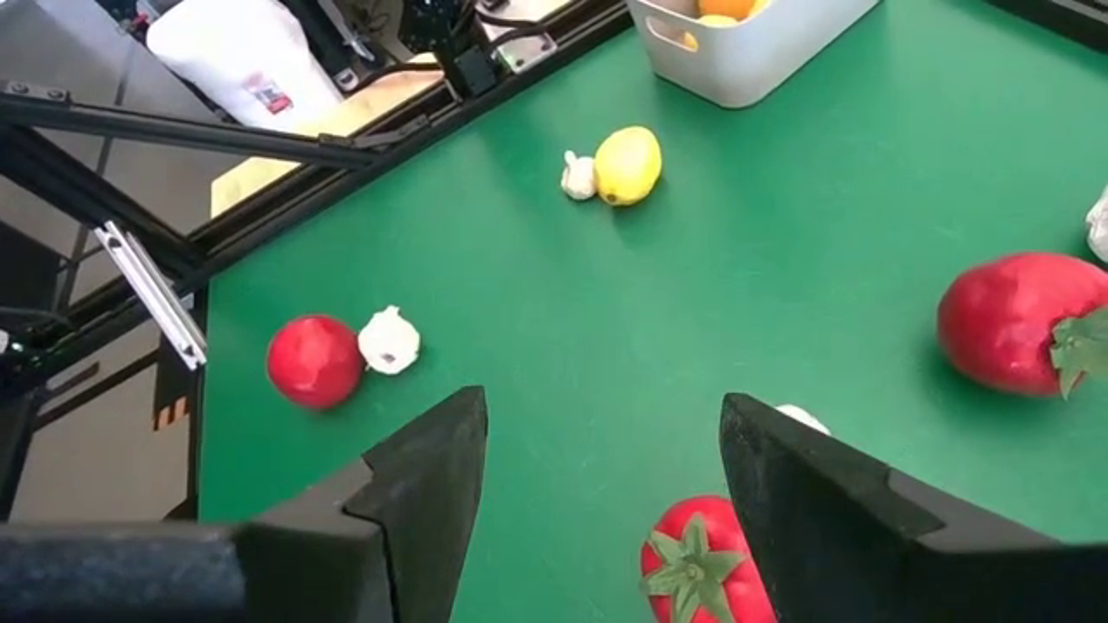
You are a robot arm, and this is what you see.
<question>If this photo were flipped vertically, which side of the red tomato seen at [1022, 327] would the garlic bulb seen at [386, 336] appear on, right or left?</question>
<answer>Left</answer>
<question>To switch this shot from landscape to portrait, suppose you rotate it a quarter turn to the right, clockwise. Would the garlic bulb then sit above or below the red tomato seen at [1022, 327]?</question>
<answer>Above</answer>
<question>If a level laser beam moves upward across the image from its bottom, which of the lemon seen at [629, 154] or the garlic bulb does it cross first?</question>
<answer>The garlic bulb</answer>
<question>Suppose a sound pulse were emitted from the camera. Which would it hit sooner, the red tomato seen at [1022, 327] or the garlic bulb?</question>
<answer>The red tomato</answer>
